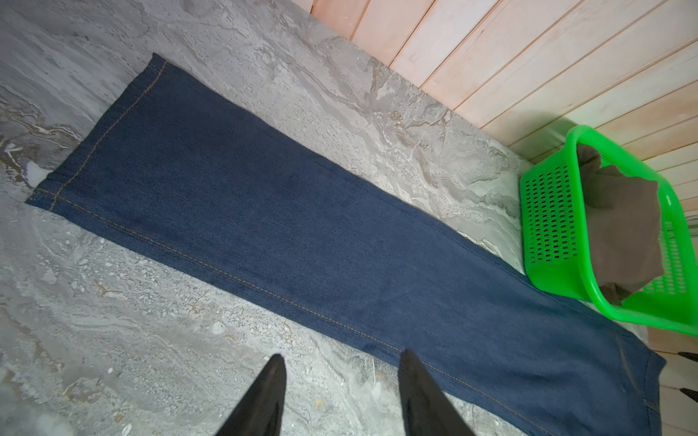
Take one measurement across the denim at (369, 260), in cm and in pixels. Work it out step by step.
True size ≈ 17.9 cm
Edge pixels: (334, 338), (398, 199)
Size in the image = √((398 − 334)² + (338 − 199)²) = 153 px
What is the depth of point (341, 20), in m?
0.350
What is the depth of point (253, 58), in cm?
28.6
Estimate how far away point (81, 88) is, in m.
0.216
